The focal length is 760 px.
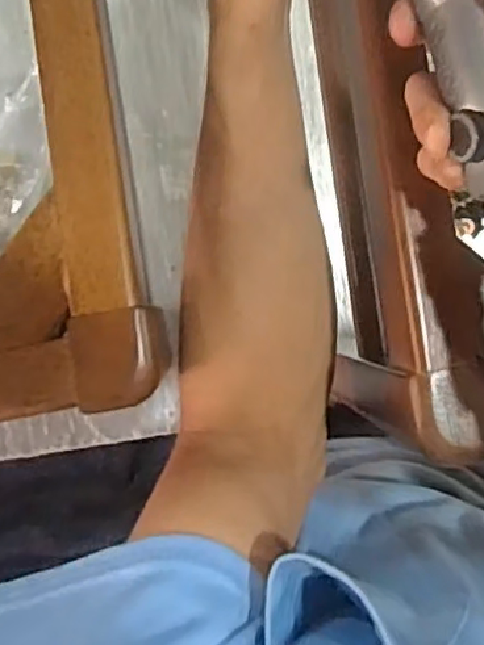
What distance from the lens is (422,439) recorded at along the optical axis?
12.71 inches

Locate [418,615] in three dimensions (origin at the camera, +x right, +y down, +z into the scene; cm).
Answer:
(7.6, 12.0, 34.2)

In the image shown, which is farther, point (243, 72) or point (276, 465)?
point (276, 465)

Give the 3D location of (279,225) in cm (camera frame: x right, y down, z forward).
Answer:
(1.8, -4.8, 36.0)

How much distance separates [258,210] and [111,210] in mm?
75

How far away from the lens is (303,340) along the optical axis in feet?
1.233

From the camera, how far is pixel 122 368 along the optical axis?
31.4 cm

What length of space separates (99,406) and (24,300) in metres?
0.052

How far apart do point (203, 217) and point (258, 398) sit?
9.0 cm

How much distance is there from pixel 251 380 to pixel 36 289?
11.2cm

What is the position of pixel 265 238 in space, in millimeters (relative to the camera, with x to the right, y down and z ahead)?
(11, -41, 359)

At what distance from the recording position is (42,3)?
0.309 m

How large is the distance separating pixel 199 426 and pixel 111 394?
0.068 metres

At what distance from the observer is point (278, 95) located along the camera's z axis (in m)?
0.343

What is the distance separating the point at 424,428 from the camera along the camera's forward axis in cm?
32.2

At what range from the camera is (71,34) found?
0.307 meters

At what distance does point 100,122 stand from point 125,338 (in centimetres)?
8.9

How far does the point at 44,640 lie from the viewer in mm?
308

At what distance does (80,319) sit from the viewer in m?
0.312
